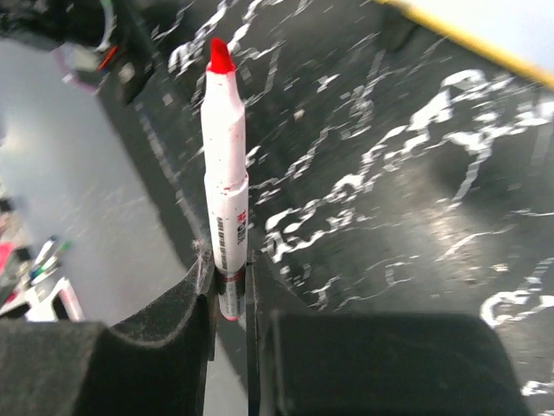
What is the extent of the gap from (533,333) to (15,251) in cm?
81.3

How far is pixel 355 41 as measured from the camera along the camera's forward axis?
287mm

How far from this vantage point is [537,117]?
0.768ft

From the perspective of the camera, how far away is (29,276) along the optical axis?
27.26 inches

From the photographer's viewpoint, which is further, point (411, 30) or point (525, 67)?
point (411, 30)

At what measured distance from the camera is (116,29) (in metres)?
0.428

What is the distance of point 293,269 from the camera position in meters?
0.348

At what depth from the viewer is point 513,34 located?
0.208m

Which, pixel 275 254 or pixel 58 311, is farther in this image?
pixel 58 311

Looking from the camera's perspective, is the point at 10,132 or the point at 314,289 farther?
the point at 10,132

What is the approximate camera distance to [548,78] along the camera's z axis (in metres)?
0.211

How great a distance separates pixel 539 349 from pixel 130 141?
444 millimetres

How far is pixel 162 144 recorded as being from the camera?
1.394 ft

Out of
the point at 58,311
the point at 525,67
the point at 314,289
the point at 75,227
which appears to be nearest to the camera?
the point at 525,67

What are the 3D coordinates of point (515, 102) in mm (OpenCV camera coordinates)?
(146, -64, 239)

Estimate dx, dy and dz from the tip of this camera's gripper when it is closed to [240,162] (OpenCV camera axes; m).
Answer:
(0.010, -0.029, -0.069)

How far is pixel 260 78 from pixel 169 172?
6.22 inches

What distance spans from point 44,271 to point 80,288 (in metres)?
0.120

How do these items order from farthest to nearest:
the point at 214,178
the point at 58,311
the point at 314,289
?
the point at 58,311 → the point at 314,289 → the point at 214,178

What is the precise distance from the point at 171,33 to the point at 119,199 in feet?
0.728

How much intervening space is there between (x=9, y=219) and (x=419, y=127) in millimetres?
778

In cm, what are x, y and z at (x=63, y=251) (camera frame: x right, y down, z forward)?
(-35.8, 7.3, 60.3)

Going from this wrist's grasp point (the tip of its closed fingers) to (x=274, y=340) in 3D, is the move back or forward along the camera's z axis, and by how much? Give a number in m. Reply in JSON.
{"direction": "back", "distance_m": 0.111}

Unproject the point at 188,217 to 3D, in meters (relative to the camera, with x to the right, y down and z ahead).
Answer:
(-0.100, 0.010, 0.417)

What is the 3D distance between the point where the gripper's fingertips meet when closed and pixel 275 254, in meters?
0.211

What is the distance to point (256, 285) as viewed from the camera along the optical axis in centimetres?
10.1

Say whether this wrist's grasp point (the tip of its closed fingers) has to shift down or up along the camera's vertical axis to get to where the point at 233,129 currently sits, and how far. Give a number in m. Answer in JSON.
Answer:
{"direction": "up", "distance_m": 0.034}
